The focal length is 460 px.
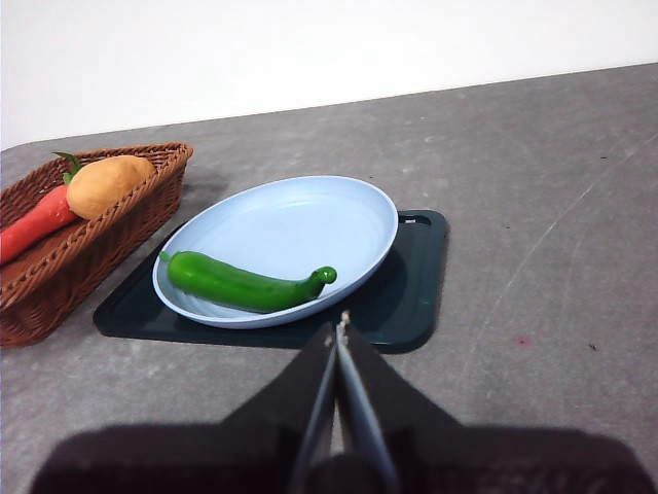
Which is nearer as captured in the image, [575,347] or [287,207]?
[575,347]

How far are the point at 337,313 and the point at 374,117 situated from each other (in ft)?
1.334

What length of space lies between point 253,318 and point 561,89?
522 millimetres

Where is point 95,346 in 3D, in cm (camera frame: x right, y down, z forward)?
(-18.0, 7.5, 34.7)

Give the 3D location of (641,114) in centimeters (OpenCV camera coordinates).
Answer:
(32.1, -13.8, 49.1)

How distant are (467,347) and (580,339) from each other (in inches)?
2.45

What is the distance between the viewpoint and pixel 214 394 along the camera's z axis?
0.939 ft

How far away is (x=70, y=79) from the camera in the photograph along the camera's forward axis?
804 millimetres

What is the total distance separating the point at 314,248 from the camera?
1.277 feet

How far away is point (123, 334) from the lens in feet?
1.146

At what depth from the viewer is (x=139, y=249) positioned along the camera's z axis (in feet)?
1.499

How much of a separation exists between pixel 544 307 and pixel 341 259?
150 mm

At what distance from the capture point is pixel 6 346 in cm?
35.4

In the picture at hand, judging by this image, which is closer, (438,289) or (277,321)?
(277,321)

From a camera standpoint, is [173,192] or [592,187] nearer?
[592,187]

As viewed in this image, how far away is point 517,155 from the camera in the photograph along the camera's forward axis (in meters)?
0.468

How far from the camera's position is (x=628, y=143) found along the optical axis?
443 millimetres
